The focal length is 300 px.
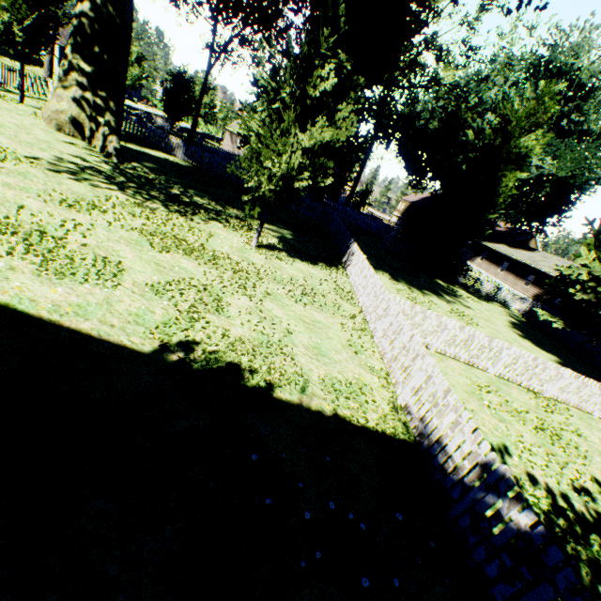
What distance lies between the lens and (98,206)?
910 centimetres

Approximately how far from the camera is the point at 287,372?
19.6 feet

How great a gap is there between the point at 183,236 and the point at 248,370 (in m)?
6.18

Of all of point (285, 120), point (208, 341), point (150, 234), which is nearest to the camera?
point (208, 341)

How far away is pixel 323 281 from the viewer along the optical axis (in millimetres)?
12039

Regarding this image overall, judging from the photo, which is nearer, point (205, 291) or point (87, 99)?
point (205, 291)

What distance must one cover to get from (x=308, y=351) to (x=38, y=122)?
59.3ft

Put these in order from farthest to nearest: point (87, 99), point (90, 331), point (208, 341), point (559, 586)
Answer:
1. point (87, 99)
2. point (208, 341)
3. point (90, 331)
4. point (559, 586)

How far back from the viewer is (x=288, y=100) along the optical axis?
9562mm

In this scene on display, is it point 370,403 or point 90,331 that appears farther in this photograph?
point 370,403

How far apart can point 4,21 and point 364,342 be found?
21.8 meters

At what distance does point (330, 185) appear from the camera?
25094 mm

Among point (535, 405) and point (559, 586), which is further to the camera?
point (535, 405)

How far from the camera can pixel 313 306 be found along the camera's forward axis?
941 centimetres

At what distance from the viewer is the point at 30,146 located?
1124cm

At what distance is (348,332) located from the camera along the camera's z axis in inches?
348

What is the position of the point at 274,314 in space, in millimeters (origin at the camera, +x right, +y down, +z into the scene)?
(-681, 359, 7926)

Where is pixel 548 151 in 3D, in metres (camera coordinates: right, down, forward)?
(27.43, -16.44, 33.19)

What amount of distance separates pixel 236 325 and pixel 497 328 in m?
17.8

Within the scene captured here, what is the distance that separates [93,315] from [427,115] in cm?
4709

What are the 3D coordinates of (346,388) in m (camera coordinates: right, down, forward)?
(0.95, 1.84, 6.29)

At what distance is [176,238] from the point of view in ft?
31.0

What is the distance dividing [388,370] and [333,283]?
5.27m
